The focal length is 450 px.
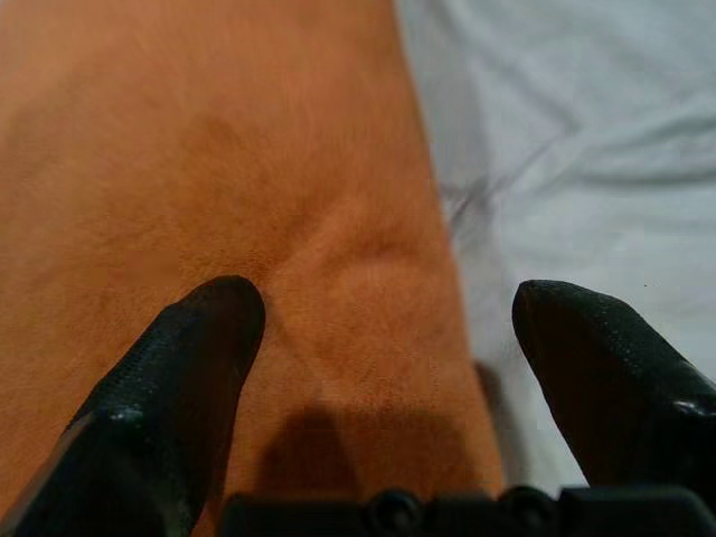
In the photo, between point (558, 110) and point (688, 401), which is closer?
point (688, 401)

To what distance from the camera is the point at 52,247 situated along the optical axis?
11.8cm

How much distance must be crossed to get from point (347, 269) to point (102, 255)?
62 mm

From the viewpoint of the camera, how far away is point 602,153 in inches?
8.14

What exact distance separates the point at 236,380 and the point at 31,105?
126mm

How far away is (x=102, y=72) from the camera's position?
0.475 feet

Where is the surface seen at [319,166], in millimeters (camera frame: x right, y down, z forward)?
(-11, -27, 127)

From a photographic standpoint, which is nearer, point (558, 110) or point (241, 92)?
point (241, 92)

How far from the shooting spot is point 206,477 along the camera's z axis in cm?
7.3

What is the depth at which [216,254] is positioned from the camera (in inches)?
4.48

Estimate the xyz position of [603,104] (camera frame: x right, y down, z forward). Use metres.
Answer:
(0.123, -0.079, 0.224)

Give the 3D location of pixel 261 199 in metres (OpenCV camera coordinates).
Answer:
(-0.026, -0.017, 0.121)

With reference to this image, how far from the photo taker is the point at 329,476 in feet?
0.32

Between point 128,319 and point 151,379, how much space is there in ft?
0.17

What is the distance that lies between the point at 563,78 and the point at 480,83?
4.2 cm

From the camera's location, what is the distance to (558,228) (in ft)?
0.61

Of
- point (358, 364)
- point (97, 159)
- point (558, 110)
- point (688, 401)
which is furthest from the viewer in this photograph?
point (558, 110)

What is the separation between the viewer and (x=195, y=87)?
0.14 meters

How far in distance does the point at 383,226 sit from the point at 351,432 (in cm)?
5.5

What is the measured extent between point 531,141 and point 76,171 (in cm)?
19.7

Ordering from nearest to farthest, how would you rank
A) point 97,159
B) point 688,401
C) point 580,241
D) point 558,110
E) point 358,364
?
1. point 688,401
2. point 358,364
3. point 97,159
4. point 580,241
5. point 558,110

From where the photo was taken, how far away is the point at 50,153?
0.442 ft

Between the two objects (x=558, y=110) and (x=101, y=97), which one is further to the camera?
(x=558, y=110)
